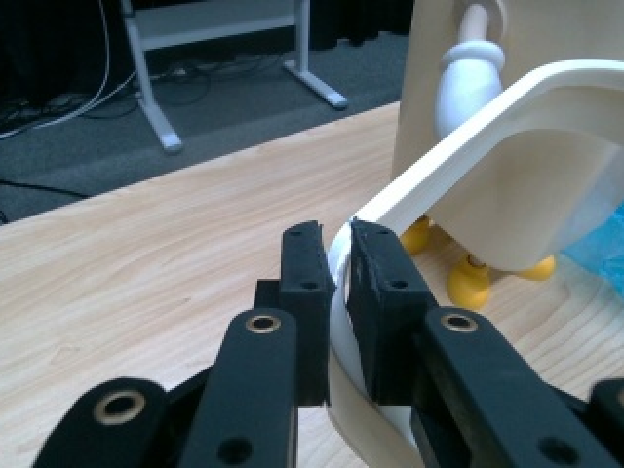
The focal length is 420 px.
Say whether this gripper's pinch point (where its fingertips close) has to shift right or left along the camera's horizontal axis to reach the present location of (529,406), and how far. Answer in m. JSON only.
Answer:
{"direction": "right", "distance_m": 0.023}

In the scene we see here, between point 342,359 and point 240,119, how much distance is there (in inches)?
69.34

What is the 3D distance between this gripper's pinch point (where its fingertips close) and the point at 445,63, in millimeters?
139

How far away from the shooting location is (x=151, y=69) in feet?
6.439

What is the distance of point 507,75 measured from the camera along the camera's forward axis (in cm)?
22.9

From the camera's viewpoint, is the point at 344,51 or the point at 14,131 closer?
the point at 14,131

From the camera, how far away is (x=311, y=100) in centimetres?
190.2

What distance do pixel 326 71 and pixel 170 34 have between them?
2.595 feet

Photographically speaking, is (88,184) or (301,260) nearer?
(301,260)

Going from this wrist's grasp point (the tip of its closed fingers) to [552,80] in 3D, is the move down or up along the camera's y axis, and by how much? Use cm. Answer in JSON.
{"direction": "up", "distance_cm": 7.2}

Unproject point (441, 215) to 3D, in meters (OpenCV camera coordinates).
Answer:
(0.097, -0.014, 0.324)

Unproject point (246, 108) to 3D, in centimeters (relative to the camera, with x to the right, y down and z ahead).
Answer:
(-28.5, -54.4, 182.2)

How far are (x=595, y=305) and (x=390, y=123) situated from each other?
1.044 feet

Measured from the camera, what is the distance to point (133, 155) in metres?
1.548

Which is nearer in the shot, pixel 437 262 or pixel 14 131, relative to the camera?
pixel 437 262

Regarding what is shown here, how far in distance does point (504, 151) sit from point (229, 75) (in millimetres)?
1995

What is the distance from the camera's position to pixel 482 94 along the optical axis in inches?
7.62

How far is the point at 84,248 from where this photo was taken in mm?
390

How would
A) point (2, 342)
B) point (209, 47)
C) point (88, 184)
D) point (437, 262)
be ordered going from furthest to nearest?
1. point (209, 47)
2. point (88, 184)
3. point (437, 262)
4. point (2, 342)

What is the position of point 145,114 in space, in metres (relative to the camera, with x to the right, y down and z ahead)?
(-0.703, -0.505, 1.751)

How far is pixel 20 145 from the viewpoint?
1.561 m

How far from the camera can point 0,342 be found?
0.319 metres

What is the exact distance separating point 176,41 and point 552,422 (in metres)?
1.916

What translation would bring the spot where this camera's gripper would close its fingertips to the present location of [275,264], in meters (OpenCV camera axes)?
(-0.038, 0.020, 0.276)

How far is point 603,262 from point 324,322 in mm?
378

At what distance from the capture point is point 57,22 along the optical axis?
5.303 feet

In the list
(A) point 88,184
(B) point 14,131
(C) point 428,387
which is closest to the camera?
(C) point 428,387
